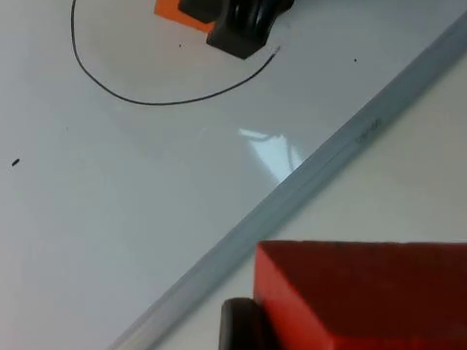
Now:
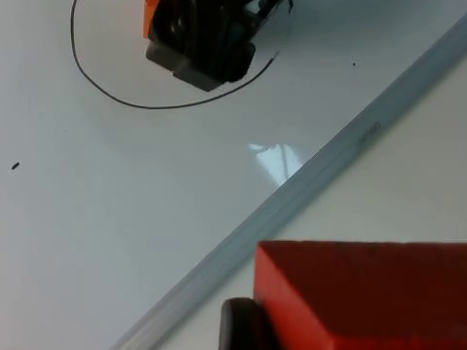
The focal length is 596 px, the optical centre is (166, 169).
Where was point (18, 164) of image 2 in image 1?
[18, 160]
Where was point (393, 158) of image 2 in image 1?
[394, 155]
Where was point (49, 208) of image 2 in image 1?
[49, 205]
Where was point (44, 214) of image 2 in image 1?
[44, 212]
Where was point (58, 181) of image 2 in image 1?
[58, 179]
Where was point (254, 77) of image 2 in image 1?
[257, 72]
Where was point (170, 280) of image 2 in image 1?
[170, 277]
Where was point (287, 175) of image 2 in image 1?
[289, 172]
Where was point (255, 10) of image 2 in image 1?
moved
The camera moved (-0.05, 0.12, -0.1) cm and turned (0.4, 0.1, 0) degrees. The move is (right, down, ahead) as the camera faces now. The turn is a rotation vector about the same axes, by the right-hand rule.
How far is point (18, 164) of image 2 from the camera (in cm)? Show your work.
Match in image 1: (18, 160)
Lens distortion: small
With the camera's turn undone = (18, 160) rotated by (-0.4, -0.1, 0) degrees = (17, 164)
Parallax in x = 17 - 18 = -1 px, too small to triangulate
Depth by eye ≈ 37.9 cm
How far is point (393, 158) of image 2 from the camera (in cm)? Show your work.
Match in image 1: (394, 155)
Lens distortion: small
With the camera's turn undone = (394, 155) rotated by (-0.4, -0.1, 0) degrees = (393, 159)
Parallax in y = 159 - 158 = 1 px, too small to triangulate
Depth by eye ≈ 39.7 cm
